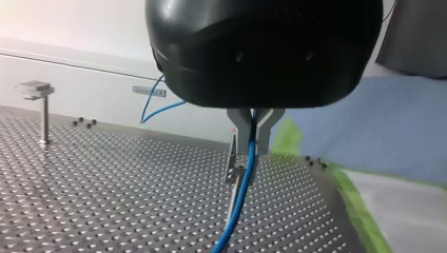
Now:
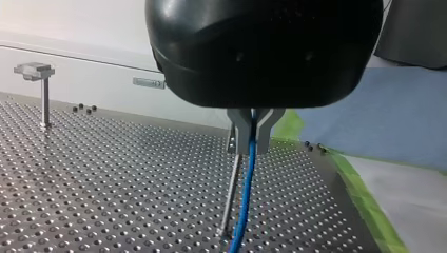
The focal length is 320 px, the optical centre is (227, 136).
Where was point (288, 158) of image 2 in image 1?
[288, 175]
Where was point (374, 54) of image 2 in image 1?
[377, 60]
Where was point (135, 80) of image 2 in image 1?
[135, 88]
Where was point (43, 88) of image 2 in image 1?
[43, 106]
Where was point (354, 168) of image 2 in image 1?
[354, 184]
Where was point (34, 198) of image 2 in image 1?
[32, 225]
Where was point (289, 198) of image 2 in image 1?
[288, 220]
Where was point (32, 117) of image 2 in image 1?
[31, 133]
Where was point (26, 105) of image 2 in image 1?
[26, 120]
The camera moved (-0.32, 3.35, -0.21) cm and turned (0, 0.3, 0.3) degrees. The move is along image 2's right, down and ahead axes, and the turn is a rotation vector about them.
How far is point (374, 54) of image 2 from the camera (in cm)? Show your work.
Match in image 1: (377, 60)
Lens distortion: small
Without the rotation = (377, 60) rotated by (0, -0.3, -0.3) degrees = (375, 59)
Parallax in y = 59 - 54 = 5 px, too small to triangulate
Depth ≈ 132.8 cm
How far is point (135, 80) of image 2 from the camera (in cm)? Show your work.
Match in image 1: (135, 88)
Lens distortion: small
Without the rotation = (135, 88) rotated by (0, -0.3, -0.3) degrees = (133, 88)
Parallax in y = 88 - 80 = 8 px, too small to triangulate
Depth ≈ 118.6 cm
